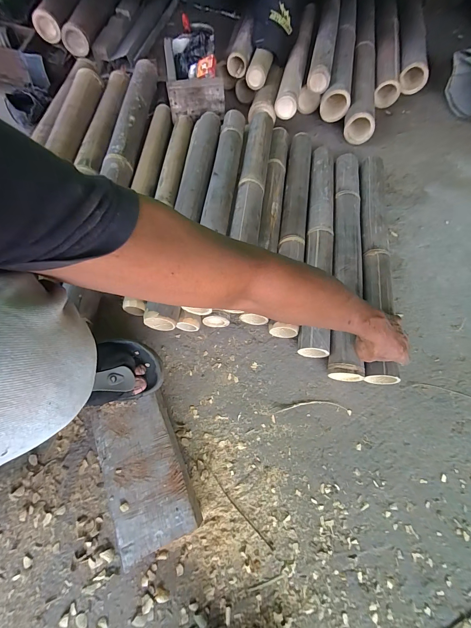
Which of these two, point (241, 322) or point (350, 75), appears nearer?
point (241, 322)

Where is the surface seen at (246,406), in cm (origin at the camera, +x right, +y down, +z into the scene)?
(2.2, 18.4, 54.6)

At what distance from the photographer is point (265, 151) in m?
0.72

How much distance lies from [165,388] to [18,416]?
0.46 m

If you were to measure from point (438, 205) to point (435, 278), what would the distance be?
0.25 meters

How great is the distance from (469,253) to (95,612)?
1.08m

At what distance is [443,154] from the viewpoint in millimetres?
862

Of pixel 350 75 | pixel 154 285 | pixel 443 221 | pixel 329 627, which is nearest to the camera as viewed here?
pixel 154 285

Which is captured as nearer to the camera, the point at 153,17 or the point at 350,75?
the point at 350,75

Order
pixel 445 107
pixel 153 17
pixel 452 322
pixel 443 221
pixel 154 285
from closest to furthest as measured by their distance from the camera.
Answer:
pixel 154 285, pixel 452 322, pixel 443 221, pixel 445 107, pixel 153 17

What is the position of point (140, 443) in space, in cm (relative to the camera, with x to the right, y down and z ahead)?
(-16.4, 22.2, 46.9)

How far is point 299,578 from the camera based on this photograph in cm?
44.5

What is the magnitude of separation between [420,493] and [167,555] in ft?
1.48

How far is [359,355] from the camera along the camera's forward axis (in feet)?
1.54

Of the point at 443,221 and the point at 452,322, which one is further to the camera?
the point at 443,221

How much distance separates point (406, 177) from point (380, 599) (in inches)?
39.82

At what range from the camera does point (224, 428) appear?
53.1cm

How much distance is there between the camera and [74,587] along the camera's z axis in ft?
1.45

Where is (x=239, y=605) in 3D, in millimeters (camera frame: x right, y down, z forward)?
(7, 460, 431)

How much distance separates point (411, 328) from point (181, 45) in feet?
3.80

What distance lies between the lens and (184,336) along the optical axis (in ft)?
1.99

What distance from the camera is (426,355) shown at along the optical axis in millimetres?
593

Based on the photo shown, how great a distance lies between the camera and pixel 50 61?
108.4 cm
